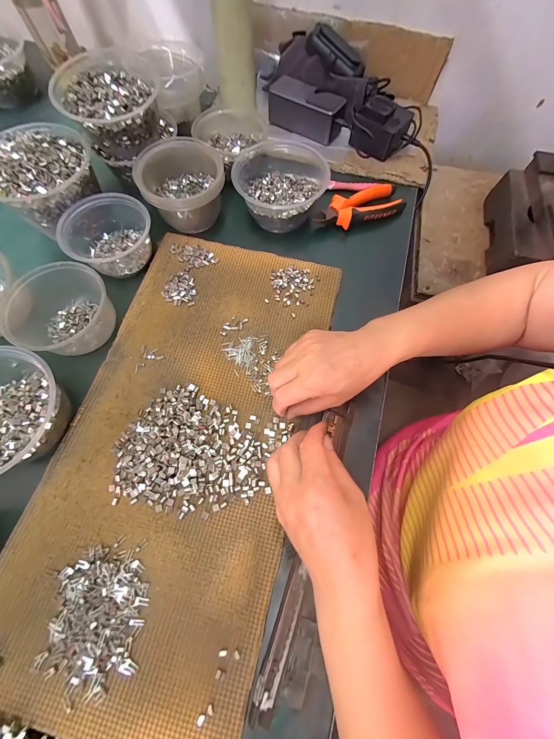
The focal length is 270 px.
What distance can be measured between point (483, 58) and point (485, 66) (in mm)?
12

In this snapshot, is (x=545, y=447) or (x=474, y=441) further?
(x=474, y=441)

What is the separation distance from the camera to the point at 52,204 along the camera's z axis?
34.8 centimetres

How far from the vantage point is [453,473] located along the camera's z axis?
22.9 cm

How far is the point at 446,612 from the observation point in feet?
0.591

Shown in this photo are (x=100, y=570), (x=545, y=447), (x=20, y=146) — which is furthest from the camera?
(x=20, y=146)

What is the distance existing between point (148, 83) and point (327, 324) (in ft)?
1.365

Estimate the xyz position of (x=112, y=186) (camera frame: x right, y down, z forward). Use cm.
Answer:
(-26.8, -29.8, 44.0)

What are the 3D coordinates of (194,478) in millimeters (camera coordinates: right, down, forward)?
(-88, 116, 286)

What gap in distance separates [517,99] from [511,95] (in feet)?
0.040

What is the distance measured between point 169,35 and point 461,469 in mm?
931

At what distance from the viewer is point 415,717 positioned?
178mm

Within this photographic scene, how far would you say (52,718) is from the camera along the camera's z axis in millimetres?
224

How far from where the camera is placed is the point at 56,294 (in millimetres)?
365

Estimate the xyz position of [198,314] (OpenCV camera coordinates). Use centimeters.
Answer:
(-10.6, -7.3, 36.2)

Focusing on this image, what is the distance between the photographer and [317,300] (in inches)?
14.51

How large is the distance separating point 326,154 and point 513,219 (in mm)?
312

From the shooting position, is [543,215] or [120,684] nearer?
[120,684]

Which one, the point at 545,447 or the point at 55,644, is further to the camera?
the point at 55,644

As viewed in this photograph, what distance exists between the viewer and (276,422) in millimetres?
310

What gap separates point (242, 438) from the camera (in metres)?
0.303

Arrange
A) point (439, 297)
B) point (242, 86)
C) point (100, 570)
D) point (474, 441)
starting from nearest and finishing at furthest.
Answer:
point (474, 441), point (100, 570), point (439, 297), point (242, 86)

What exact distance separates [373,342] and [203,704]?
352mm
